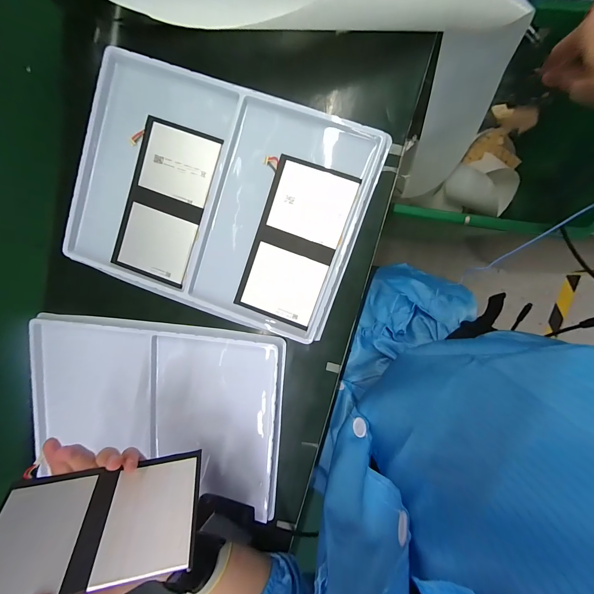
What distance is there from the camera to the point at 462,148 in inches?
18.42

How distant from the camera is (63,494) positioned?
0.853ft

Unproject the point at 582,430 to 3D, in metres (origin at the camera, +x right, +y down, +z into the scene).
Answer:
(0.159, 0.074, 0.157)

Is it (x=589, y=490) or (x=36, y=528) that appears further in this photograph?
(x=36, y=528)

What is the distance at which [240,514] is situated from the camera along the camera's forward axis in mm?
304

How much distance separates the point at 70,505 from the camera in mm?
254

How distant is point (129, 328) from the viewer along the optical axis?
340mm

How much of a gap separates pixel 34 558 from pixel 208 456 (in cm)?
16.5

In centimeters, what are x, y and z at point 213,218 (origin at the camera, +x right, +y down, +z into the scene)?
(-9.5, -9.0, 32.1)

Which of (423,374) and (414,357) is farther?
(414,357)

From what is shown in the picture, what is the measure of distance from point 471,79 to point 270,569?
68.7cm

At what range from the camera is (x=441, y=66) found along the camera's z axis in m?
0.387

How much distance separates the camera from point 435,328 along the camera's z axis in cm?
38.5

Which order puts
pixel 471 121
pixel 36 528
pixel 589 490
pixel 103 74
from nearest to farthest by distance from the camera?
pixel 589 490, pixel 36 528, pixel 103 74, pixel 471 121

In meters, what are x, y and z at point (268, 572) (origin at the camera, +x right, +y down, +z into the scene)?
(-0.034, 0.330, 0.338)

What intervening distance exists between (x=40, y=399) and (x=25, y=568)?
214mm

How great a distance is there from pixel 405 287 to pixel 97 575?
426 mm

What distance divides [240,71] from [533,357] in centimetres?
41.7

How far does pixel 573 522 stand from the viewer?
142 mm

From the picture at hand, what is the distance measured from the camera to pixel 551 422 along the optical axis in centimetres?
16.9

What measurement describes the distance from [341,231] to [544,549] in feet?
0.875

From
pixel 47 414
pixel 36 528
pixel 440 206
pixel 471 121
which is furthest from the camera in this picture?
pixel 440 206

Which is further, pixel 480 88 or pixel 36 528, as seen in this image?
pixel 480 88
